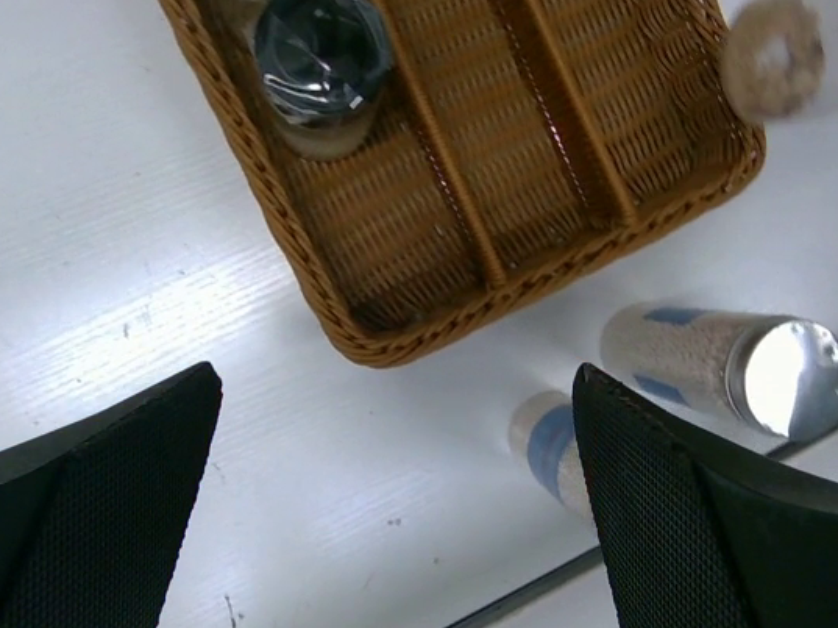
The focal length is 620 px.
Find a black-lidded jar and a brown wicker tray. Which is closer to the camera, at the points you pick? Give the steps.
Black-lidded jar: at (320, 39), depth ≈ 27.0 cm
Brown wicker tray: at (557, 125), depth ≈ 39.2 cm
Compare the depths: 27.0 < 39.2
Answer: black-lidded jar
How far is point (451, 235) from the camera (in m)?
0.399
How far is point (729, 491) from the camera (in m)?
0.074
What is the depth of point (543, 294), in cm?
35.6
